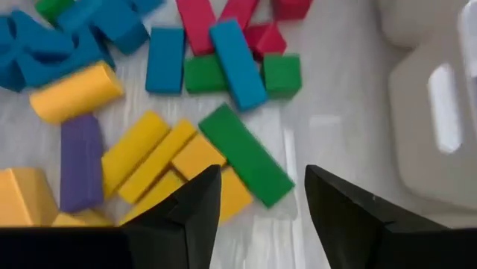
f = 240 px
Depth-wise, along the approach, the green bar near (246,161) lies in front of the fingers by 7.8cm.
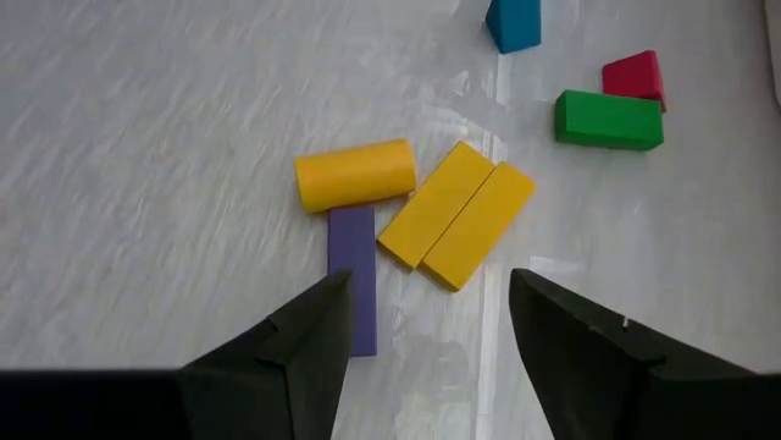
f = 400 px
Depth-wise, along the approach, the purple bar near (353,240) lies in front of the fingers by 9.0cm.
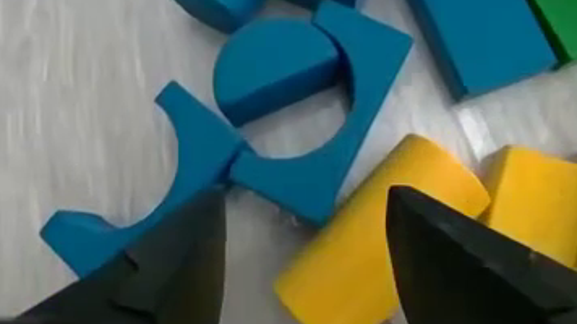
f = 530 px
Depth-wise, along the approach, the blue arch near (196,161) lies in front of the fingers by 3.9cm.
